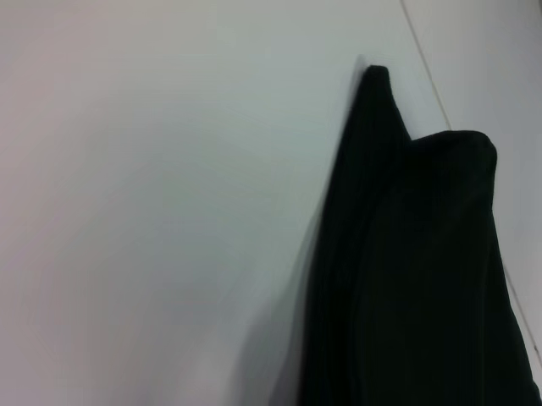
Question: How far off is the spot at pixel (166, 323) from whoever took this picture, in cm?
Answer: Approximately 15.0 centimeters.

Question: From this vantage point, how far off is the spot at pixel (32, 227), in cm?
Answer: 12.0 centimeters, roughly.

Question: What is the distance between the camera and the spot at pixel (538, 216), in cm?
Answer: Its depth is about 61.4 centimeters.

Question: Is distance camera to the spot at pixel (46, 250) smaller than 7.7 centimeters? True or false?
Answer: false

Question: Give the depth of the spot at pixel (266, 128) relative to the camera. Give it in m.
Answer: Its depth is about 0.199 meters.

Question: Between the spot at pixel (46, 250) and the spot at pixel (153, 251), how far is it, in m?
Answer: ~0.032 meters

